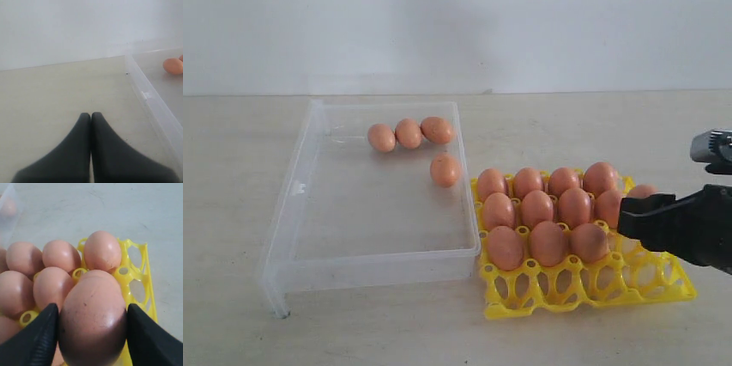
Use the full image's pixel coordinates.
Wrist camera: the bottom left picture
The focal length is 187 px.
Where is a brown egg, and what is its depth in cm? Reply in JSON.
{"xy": [93, 317], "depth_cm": 9.6}
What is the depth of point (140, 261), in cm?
25.5
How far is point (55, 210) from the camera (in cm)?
38.0
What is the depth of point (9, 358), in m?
0.063
